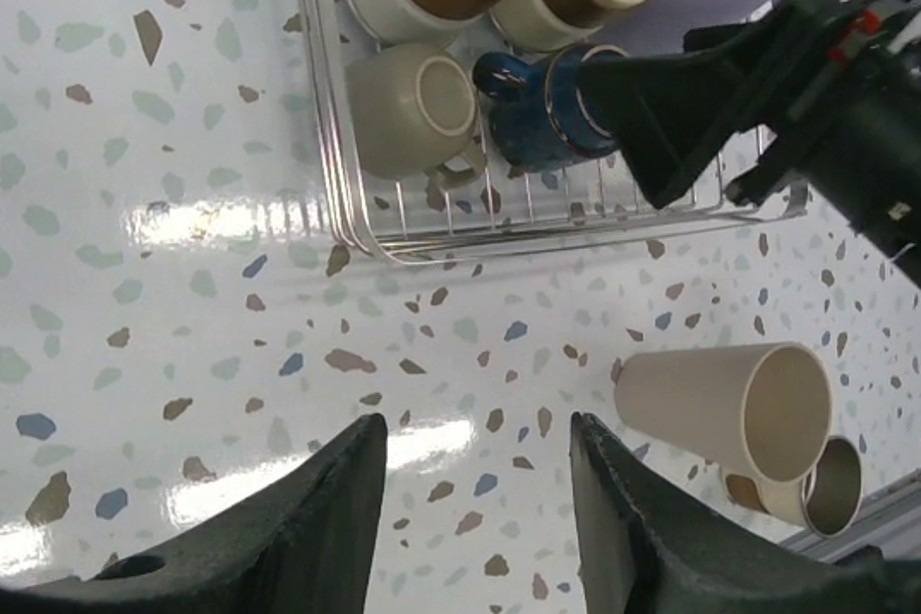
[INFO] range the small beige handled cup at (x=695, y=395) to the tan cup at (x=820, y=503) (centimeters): 20.5
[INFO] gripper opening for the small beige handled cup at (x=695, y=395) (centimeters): 7.2
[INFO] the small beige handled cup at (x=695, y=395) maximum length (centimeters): 14.1
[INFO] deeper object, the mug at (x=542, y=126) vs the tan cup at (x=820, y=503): tan cup
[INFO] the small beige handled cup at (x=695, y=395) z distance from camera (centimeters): 41.9
